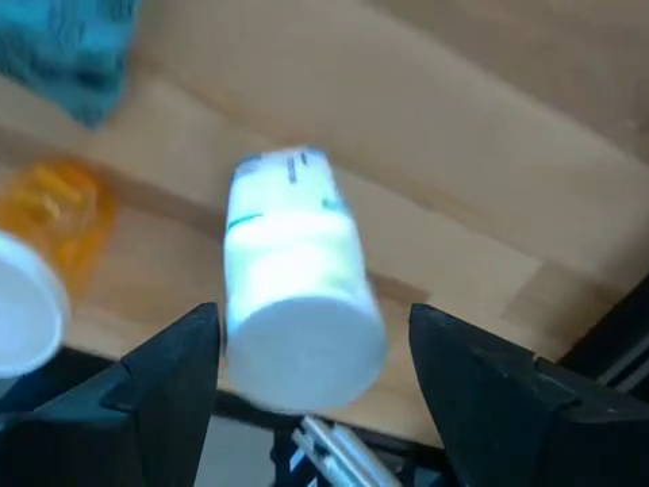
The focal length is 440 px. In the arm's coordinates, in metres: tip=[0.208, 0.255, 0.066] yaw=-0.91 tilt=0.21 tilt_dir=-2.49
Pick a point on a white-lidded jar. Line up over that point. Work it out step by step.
White-lidded jar: pixel (306, 330)
Going straight down, the gripper lands at: (321, 318)
Offset right in the picture ≈ -0.005 m
Offset up in the picture ≈ 0.002 m
Picture right, in the arm's axes = (cos(yaw), sin(yaw)) = (cos(-0.91), sin(-0.91)) = (0.614, -0.790)
Picture up, in the arm's axes = (-sin(yaw), cos(yaw)) = (0.790, 0.614)
Move = offset right * picture right + offset up * picture up = -0.005 * (0.614, -0.790) + 0.002 * (0.790, 0.614) = (-0.001, 0.005) m
Target = tip + move = (0.208, 0.255) + (-0.001, 0.005) = (0.207, 0.260) m
Distance to move = sqrt((-0.001)^2 + 0.005^2) = 0.005 m
Lined up already (within 0.02 m)? 0.005 < 0.02, so yes
